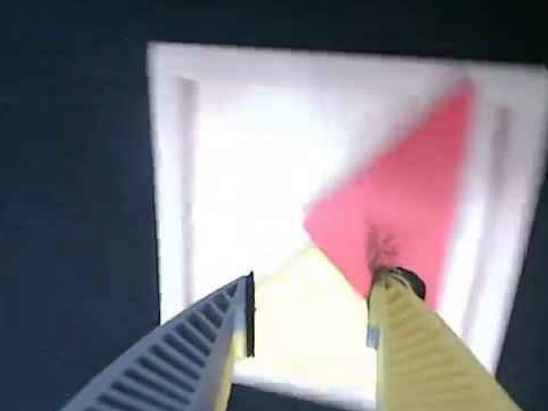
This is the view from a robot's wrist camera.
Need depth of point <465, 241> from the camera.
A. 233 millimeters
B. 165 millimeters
B.
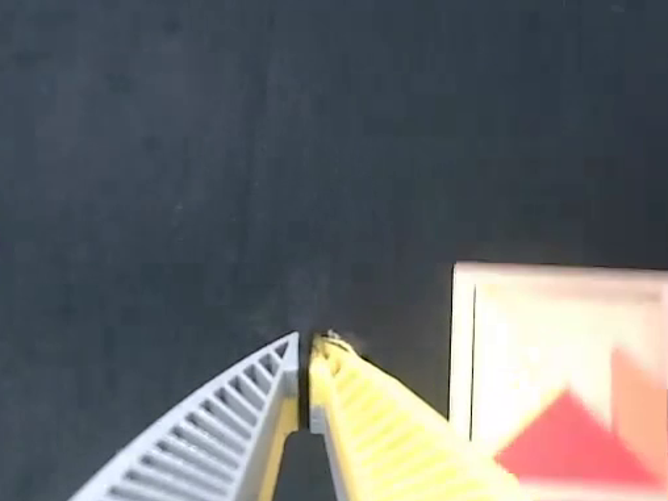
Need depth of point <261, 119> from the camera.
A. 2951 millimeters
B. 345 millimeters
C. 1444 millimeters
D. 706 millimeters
B.
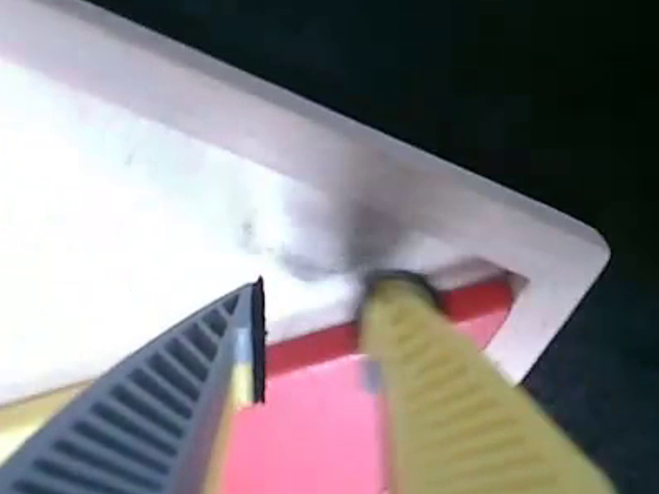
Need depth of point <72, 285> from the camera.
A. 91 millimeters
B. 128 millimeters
B.
